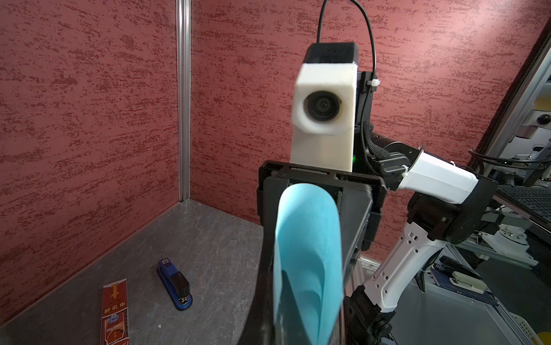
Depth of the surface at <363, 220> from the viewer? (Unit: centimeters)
12.2 centimeters

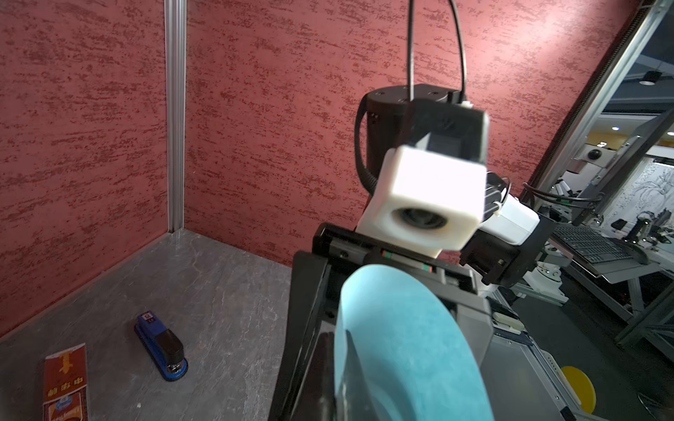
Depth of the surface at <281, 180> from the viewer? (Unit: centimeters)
74.1 centimeters

